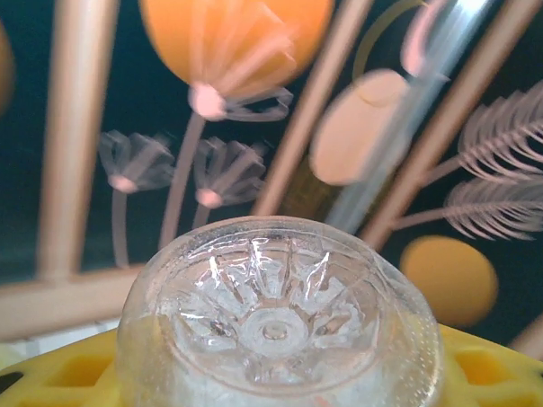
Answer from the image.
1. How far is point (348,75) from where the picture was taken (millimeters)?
That's 599 millimetres.
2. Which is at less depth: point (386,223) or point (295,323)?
Point (295,323) is nearer the lens.
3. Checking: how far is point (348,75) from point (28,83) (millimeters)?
About 458 millimetres.
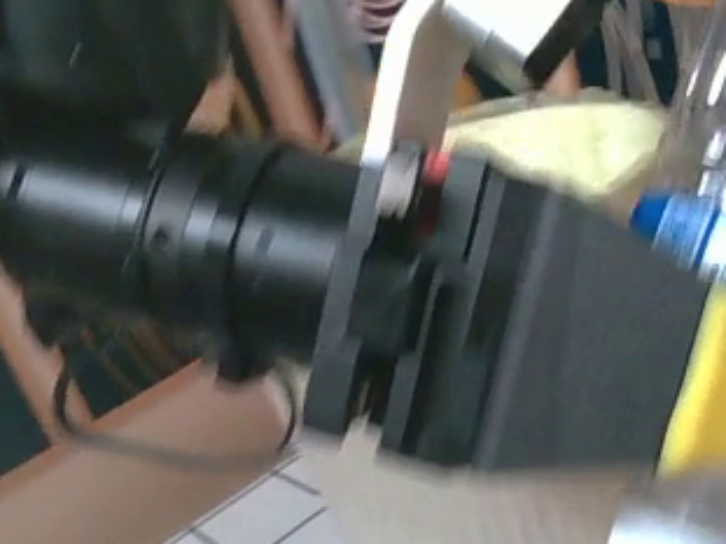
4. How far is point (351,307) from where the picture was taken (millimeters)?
That's 184 millimetres.
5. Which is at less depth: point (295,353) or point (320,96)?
Point (295,353) is nearer the lens.
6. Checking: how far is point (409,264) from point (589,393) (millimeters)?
About 43 millimetres.
